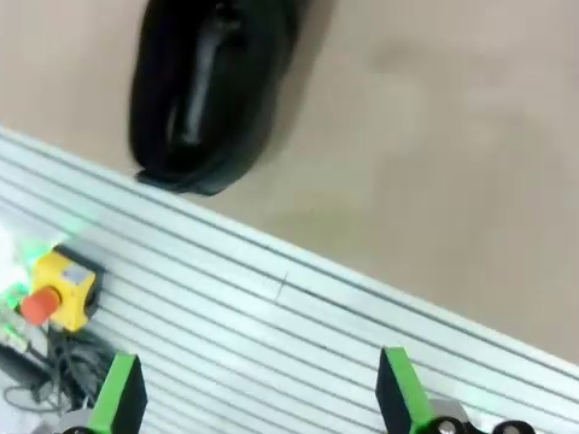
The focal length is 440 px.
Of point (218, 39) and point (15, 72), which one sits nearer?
point (218, 39)

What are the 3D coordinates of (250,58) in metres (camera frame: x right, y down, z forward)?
(-0.016, -0.070, 0.185)

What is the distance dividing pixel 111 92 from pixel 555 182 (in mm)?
313

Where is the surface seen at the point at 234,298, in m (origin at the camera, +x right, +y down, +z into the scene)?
(-0.062, 0.093, 0.490)

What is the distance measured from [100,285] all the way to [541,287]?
0.498 meters

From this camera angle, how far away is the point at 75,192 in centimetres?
49.1

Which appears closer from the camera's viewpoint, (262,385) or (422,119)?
(422,119)

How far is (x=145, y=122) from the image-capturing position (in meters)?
0.198

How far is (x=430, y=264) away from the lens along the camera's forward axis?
0.943 ft

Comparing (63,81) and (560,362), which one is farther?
(560,362)

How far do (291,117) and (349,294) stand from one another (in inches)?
9.58

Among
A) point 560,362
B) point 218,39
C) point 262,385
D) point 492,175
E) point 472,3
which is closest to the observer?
point 218,39

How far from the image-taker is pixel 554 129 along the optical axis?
9.41 inches

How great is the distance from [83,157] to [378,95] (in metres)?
0.223

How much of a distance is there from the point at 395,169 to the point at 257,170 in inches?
3.54

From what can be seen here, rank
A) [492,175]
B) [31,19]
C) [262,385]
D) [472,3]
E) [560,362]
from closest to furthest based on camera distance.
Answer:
[472,3], [492,175], [31,19], [560,362], [262,385]

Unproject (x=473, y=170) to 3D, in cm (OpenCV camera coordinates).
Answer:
(11.7, -3.0, 26.0)

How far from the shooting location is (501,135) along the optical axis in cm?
24.9

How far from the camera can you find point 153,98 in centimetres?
19.8

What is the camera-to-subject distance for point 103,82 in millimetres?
290

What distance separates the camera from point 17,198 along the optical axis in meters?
0.516

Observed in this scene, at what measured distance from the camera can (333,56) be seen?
0.837 feet
